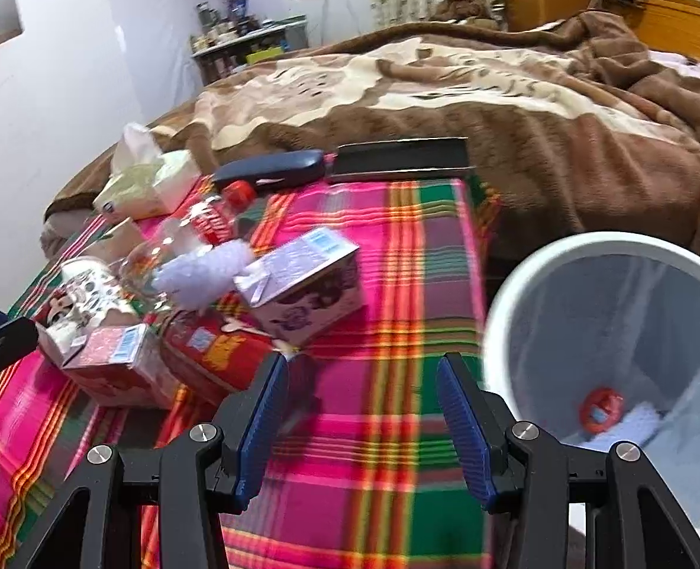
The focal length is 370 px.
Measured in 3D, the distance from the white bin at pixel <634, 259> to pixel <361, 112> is 0.491 m.
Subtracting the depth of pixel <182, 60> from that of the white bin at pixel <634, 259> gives -1.639 m.
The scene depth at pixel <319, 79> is 1.034 m.
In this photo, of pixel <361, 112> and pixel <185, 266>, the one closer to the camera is pixel <185, 266>.
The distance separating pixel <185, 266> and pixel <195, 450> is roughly 0.132 m.
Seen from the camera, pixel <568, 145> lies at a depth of 0.494 m.
